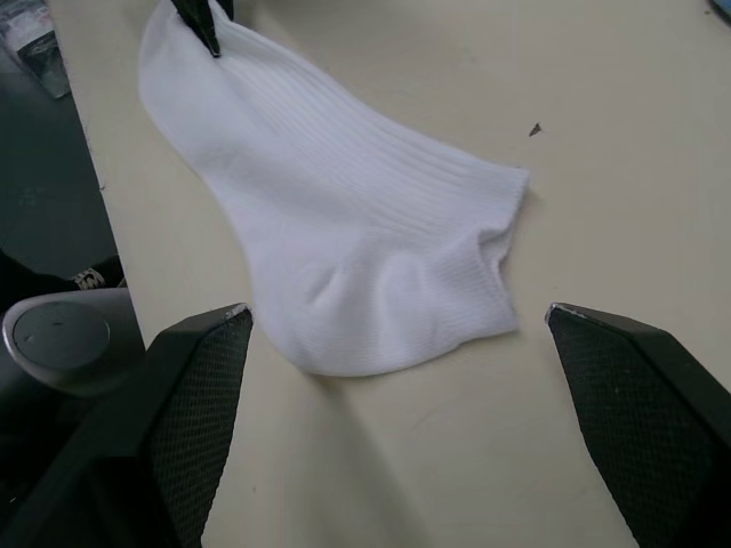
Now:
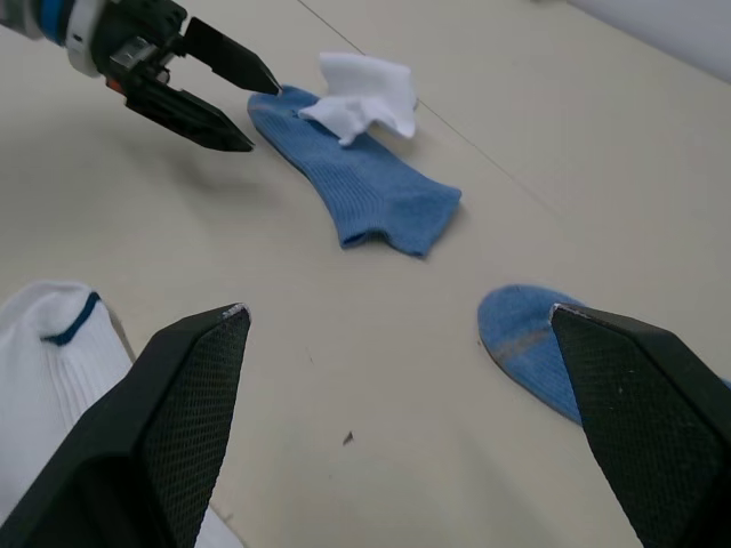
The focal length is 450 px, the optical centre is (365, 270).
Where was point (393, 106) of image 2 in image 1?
out of view
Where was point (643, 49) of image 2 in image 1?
out of view
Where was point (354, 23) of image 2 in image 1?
out of view
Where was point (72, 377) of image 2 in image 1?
[209, 92]
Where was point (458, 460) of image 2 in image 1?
[677, 123]
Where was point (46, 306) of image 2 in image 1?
[169, 37]
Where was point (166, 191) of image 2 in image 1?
out of view
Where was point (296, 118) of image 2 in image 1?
out of view
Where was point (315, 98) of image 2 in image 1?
out of view
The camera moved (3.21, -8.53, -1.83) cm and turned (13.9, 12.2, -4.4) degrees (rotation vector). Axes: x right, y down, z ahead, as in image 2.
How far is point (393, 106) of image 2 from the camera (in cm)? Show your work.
In image 1: out of view, so can't triangulate
Depth ≈ 34.3 cm
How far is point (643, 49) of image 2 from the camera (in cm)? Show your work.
In image 1: out of view, so can't triangulate
Depth ≈ 51.1 cm
